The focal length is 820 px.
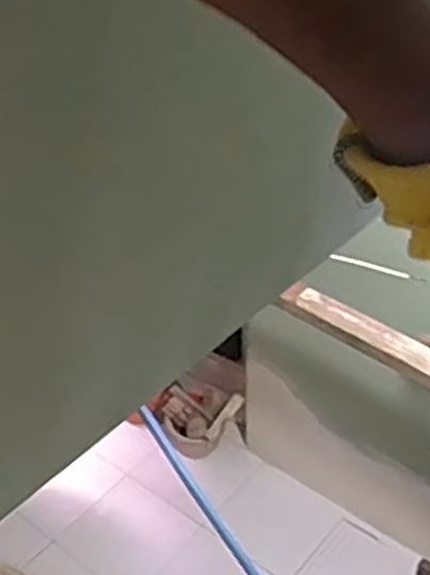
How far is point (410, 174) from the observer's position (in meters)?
0.31

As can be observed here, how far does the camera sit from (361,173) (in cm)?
33.1

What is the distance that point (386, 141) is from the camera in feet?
1.01

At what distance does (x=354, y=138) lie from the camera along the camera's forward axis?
322mm

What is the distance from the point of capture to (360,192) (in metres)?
0.34

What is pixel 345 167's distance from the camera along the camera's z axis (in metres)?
0.34

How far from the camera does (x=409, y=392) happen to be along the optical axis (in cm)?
264.5

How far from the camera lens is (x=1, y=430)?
0.47 m
